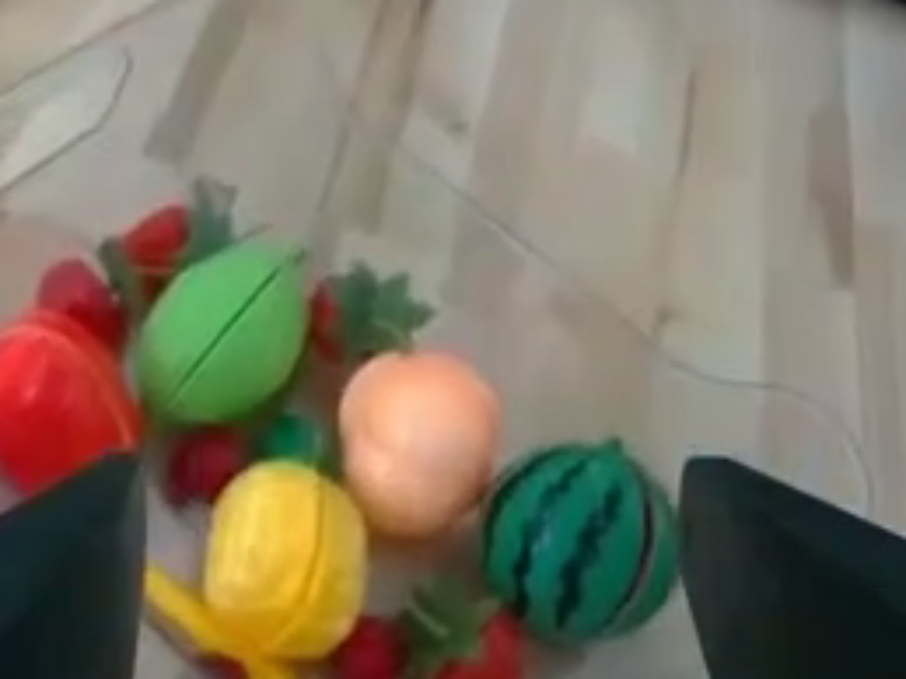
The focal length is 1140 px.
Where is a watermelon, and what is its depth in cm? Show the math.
Pixel: (578, 540)
Edges: (570, 442), (586, 641)
Size in the image = sqrt((586 - 570)^2 + (641 - 442)^2) = 200 px
True size: about 5.9 cm
Depth = focal length * true size / size in the image = 1140 * 5.9 / 200 = 33.6 cm
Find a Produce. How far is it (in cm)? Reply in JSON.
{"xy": [341, 540], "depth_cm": 33.3}
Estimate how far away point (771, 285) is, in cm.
48.4
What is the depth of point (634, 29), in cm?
55.9
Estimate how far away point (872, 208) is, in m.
0.525
